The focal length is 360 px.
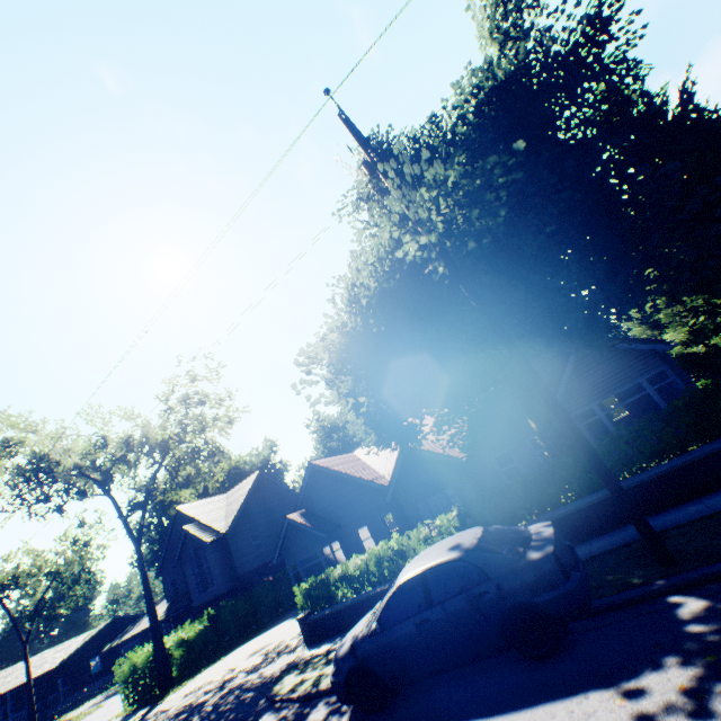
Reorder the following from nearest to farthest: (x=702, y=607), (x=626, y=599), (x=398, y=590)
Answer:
(x=702, y=607)
(x=626, y=599)
(x=398, y=590)

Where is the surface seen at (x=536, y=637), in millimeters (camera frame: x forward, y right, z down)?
(5109, 2499, 3920)

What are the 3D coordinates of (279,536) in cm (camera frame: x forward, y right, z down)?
(2403, -537, 1175)

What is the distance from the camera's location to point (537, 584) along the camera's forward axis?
204 inches

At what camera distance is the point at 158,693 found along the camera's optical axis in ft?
61.0

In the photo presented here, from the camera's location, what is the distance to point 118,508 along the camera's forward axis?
22.4m

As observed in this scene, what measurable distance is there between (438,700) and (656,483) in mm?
6303

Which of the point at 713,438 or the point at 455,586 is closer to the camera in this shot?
the point at 455,586

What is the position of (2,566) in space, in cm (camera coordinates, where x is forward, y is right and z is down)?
(3994, -3963, 2278)

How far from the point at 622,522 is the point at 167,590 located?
1493 inches

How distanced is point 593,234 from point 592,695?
8.03 meters

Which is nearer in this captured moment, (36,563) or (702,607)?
(702,607)

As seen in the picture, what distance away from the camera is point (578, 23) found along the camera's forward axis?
7762 millimetres

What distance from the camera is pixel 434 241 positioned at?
301 inches

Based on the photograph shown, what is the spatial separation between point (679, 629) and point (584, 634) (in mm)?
1262

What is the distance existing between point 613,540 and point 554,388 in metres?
11.6

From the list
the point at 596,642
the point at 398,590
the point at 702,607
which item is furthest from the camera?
the point at 398,590

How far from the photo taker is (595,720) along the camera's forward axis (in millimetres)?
3631

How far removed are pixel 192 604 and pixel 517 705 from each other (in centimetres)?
3232

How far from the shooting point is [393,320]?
9.51m

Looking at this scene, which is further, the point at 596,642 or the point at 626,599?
the point at 626,599

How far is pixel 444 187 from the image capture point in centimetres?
648

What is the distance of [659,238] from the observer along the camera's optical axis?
784cm
